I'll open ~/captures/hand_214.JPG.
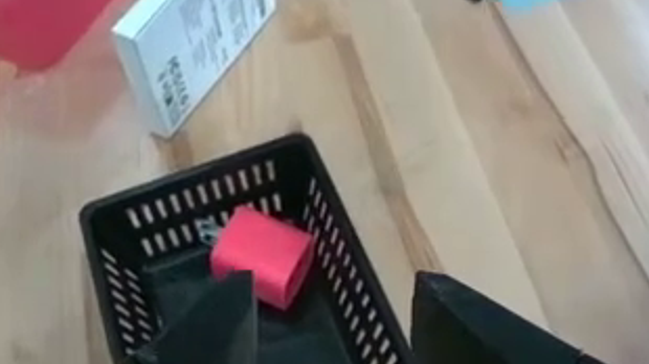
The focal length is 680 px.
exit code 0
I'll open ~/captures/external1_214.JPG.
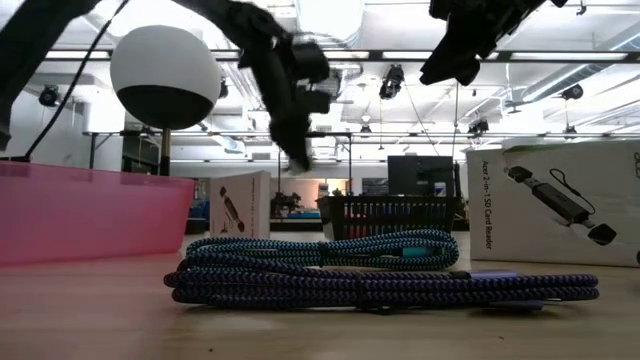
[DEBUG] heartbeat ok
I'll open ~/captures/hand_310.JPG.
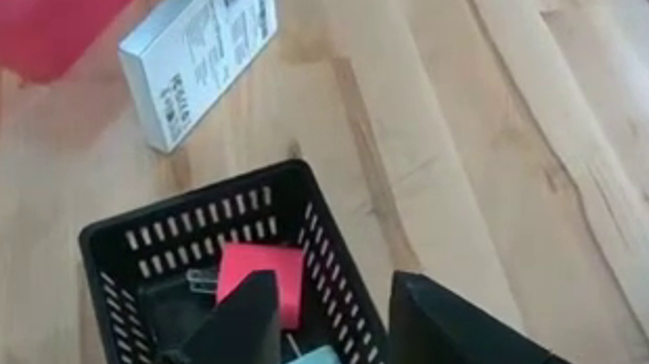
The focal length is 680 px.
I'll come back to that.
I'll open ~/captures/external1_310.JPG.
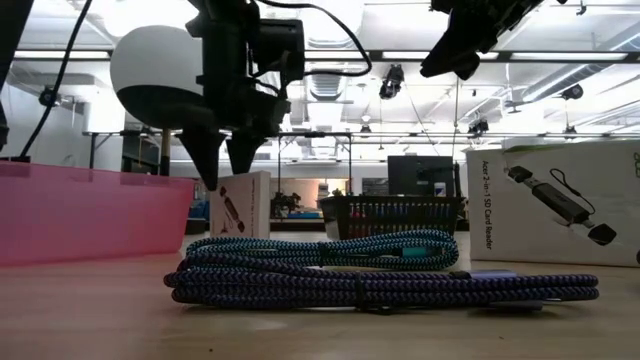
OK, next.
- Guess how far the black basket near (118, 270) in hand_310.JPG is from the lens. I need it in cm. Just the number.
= 33.1
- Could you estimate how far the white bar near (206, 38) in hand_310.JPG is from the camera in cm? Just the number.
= 37.8
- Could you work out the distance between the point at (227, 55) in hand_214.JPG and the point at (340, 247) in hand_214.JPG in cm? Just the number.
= 15.7
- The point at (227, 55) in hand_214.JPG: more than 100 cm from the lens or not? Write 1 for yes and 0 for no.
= 0
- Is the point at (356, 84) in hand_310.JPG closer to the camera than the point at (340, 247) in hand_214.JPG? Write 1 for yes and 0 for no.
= 0
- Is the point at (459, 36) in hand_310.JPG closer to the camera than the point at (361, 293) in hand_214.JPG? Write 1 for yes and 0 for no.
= 0
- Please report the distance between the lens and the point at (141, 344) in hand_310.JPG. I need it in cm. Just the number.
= 32.1
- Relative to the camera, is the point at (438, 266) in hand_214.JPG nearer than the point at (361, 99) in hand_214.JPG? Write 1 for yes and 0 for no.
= 1
